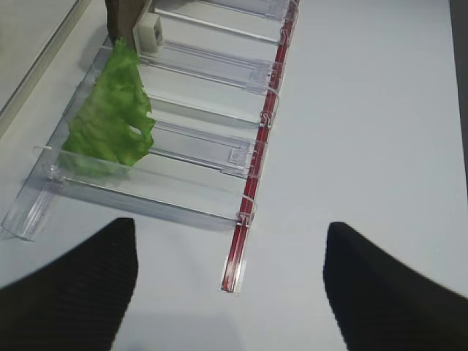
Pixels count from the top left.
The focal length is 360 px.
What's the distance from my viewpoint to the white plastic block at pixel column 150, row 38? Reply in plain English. Maybe 0.355 m.
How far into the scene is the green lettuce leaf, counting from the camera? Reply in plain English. The camera is 0.276 m from the green lettuce leaf.
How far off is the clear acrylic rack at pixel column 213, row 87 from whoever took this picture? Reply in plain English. 0.374 m from the camera.
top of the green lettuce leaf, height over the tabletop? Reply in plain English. It reaches 0.093 m.
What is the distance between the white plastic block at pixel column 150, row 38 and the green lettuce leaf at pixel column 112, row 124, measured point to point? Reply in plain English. roughly 0.123 m
